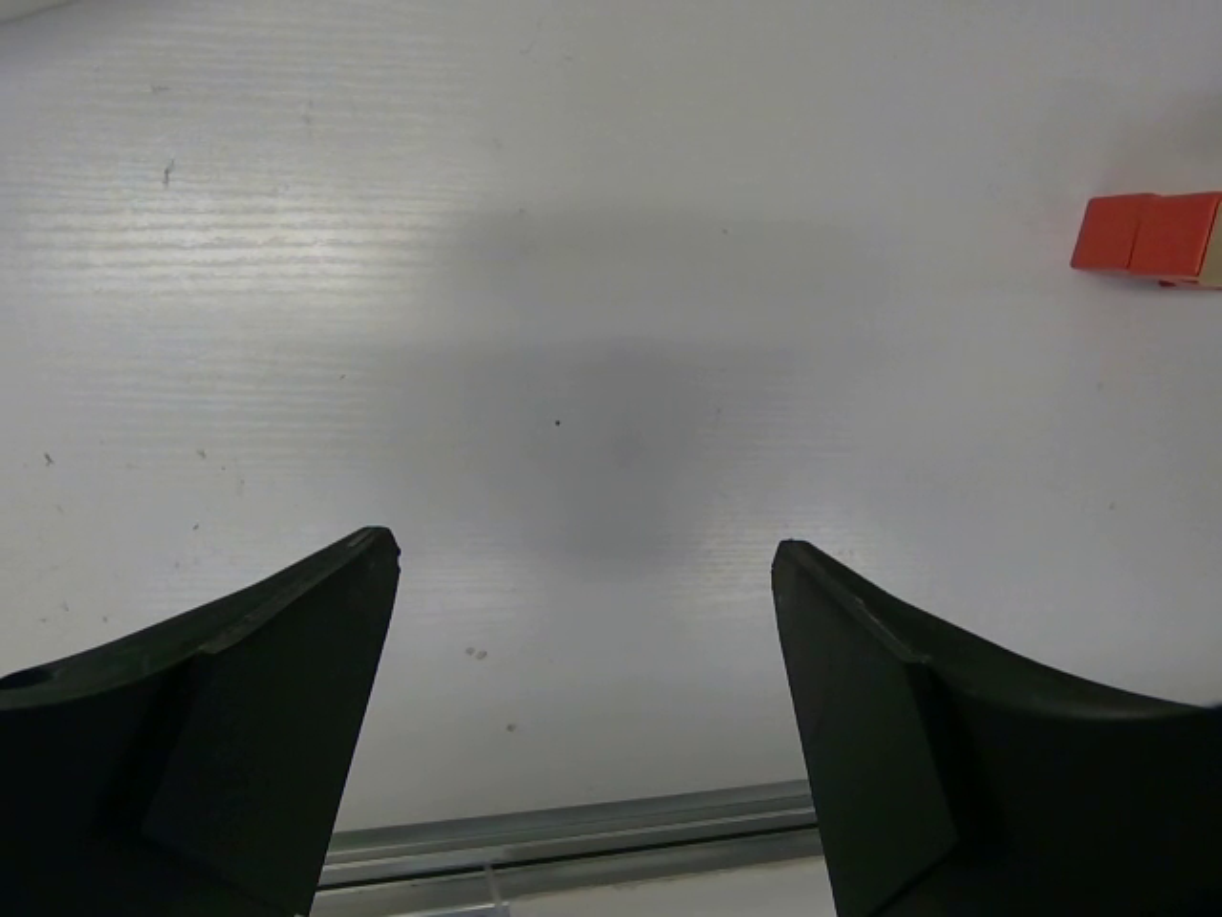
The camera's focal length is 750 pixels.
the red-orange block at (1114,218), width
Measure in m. 0.022 meters.
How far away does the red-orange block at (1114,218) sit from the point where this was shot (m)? 0.307 meters.
